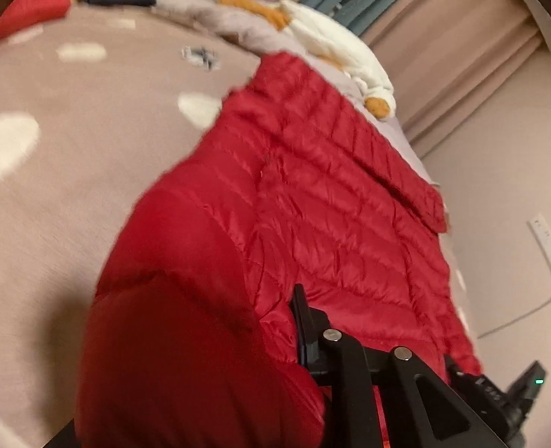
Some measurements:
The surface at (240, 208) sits 12 centimetres from the camera.
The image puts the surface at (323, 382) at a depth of 7 centimetres.
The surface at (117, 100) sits 12 centimetres from the camera.
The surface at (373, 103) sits 65 centimetres from the camera.
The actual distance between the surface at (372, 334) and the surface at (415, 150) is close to 165 centimetres.
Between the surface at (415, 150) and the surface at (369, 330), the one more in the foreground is the surface at (369, 330).
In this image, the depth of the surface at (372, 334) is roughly 14 centimetres.
